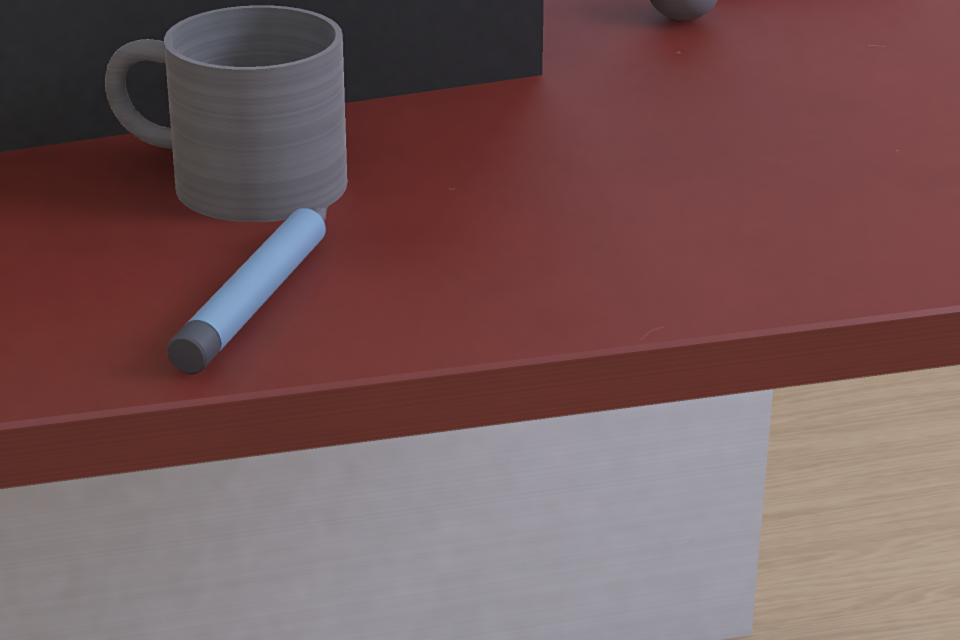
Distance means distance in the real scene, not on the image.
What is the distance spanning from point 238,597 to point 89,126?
3.414 feet

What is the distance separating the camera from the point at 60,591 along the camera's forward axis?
1.912 m

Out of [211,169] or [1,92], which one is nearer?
[211,169]

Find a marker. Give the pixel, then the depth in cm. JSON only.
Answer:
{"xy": [246, 290], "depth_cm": 82.6}

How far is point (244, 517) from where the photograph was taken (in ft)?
6.309

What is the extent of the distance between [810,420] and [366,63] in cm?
159.9

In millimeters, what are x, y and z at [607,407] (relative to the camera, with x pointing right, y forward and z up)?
(53, 827, -36)

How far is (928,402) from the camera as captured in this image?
2.575 metres

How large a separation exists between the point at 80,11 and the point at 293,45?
4.19 inches

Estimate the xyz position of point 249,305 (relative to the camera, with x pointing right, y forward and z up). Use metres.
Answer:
(-0.095, 0.824, 0.006)

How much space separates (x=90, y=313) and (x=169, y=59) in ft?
0.435

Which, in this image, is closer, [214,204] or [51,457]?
[51,457]

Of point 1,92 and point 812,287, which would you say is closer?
point 812,287

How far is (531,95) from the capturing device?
1.049 metres

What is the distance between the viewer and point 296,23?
94.8 centimetres

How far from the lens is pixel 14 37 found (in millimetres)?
960

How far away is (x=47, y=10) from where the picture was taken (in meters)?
0.960

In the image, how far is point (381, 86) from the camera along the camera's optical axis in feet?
3.420
